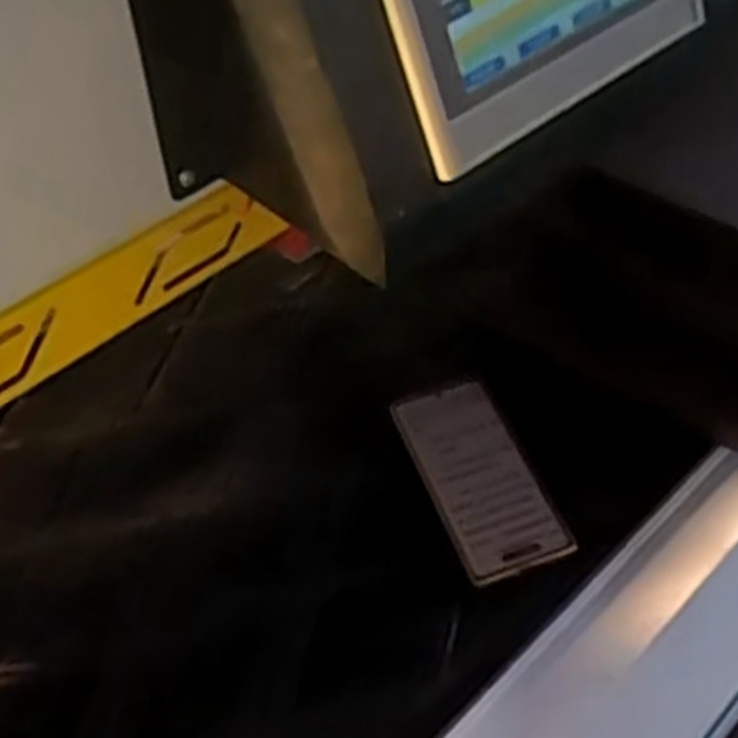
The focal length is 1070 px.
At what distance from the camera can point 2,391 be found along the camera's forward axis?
1.683ft

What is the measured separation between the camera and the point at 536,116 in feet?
1.606

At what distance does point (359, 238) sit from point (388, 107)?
0.058 metres

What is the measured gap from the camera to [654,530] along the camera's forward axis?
29.13 inches

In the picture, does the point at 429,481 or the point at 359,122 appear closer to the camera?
the point at 359,122

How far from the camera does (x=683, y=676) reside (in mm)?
1225

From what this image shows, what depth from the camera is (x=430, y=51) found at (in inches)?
17.52

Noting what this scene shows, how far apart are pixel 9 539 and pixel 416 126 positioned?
1.458ft

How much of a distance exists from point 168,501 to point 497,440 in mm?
231

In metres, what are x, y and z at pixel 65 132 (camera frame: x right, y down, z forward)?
(-0.140, -0.110, 0.509)

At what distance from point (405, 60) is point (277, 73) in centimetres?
5.3

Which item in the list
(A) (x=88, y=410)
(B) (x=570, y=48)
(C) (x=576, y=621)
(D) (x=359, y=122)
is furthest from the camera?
(A) (x=88, y=410)

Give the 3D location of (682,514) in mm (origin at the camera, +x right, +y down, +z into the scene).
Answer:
(225, 105, 752)

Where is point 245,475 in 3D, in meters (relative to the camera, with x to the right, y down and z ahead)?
(-0.085, 0.074, 0.766)

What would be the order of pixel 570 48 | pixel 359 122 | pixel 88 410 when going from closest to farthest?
1. pixel 359 122
2. pixel 570 48
3. pixel 88 410

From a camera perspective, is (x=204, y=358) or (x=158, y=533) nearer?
(x=158, y=533)

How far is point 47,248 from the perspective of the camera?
57.1cm

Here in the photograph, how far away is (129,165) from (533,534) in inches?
14.30

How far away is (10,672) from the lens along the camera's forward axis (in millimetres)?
679

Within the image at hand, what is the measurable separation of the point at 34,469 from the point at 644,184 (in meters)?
0.481

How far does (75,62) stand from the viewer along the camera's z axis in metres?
0.475

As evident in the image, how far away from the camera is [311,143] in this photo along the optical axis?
0.451 meters

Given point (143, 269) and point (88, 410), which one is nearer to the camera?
point (143, 269)
